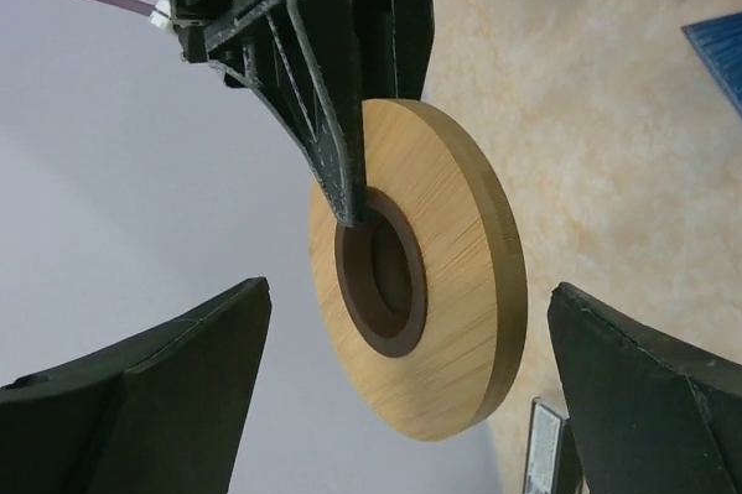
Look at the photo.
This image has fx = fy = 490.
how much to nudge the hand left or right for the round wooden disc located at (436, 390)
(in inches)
Right: 0.4 inches
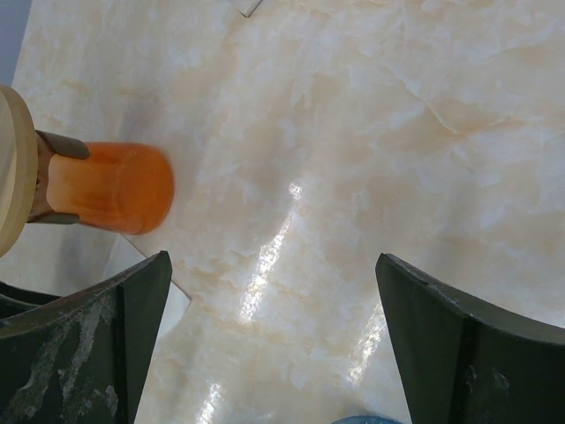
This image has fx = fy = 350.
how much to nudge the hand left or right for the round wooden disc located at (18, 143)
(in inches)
Left: 6.1 inches
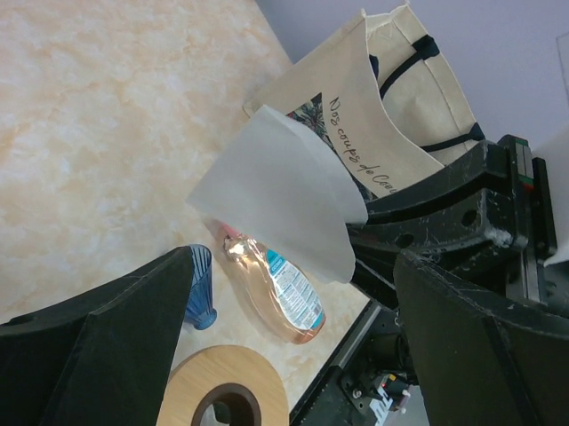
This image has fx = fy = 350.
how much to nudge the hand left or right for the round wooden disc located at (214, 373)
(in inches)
Left: 2.3 inches
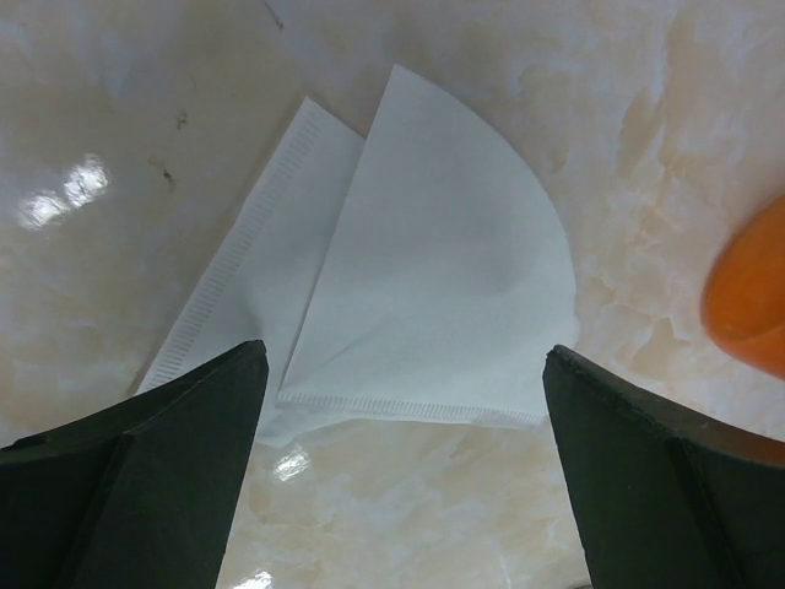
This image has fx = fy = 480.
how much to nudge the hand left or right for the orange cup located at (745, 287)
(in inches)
Right: 5.6 inches
